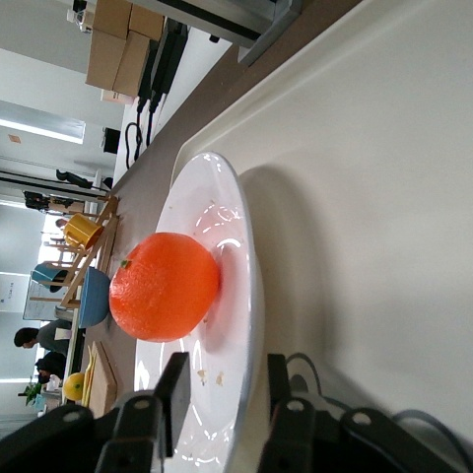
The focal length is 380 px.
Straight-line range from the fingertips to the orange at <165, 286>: 0.079 meters.
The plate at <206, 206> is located 0.132 meters from the end effector's fingertips.
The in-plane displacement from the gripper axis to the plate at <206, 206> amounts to 0.021 meters to the left and 0.069 meters up.
